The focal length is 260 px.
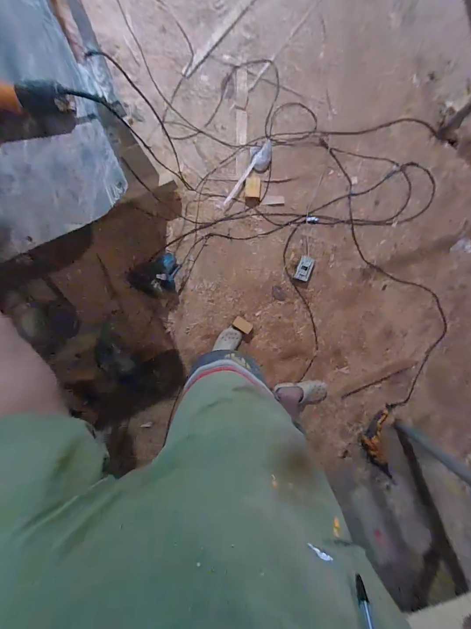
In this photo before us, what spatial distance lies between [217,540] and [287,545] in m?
0.060

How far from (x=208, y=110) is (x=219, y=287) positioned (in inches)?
34.55

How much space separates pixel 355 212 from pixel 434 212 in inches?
14.79

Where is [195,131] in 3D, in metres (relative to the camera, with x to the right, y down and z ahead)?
(-0.201, -0.915, 1.291)

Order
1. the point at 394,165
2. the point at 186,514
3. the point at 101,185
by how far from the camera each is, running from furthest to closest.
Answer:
the point at 394,165
the point at 101,185
the point at 186,514

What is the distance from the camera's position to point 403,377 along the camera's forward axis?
1.333 metres

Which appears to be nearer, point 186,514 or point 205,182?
point 186,514

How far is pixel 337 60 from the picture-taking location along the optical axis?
1252mm

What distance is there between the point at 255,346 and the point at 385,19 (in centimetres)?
166.8

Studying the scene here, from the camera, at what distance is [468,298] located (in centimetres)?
134.7

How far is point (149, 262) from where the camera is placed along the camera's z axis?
4.381 feet

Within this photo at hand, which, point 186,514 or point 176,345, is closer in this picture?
point 186,514

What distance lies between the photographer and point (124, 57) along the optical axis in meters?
1.226

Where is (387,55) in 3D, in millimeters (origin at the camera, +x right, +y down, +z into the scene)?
(720, -1224, 1221)

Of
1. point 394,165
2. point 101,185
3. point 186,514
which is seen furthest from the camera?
point 394,165

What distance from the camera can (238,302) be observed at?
1351 millimetres

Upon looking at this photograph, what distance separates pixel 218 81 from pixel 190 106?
0.171m

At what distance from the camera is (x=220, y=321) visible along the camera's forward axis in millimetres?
1357

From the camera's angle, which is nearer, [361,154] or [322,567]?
[322,567]

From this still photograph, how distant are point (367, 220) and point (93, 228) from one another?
1.320m

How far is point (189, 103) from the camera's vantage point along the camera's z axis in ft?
4.242

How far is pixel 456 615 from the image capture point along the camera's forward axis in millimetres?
561

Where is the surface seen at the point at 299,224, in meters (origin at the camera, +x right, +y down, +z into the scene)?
(0.323, -0.454, 1.308)
